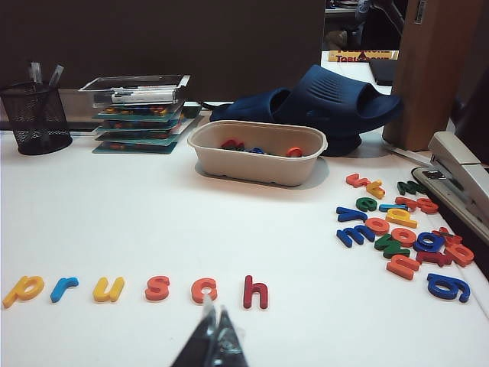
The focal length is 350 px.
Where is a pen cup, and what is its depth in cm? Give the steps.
Pixel: (34, 114)
Endpoints: (25, 83), (47, 153)
Apparent size = sqrt((47 - 25)^2 + (153 - 83)^2) = 73 px
Actual size ≈ 12.3 cm
Distance = focal length * actual size / apparent size = 350 * 12.3 / 73 = 59.0 cm
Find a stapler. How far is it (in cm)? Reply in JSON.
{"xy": [462, 180], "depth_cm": 38.8}
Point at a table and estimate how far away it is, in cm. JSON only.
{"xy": [114, 229], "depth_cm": 38.3}
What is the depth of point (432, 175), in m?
0.451
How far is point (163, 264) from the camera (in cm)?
33.4
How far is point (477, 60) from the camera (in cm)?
51.7
